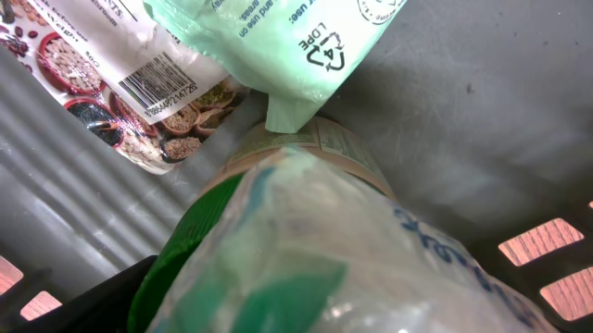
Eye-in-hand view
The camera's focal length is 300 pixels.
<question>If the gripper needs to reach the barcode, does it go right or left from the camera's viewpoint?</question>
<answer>left</answer>
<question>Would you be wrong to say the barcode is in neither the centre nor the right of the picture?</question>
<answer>no</answer>
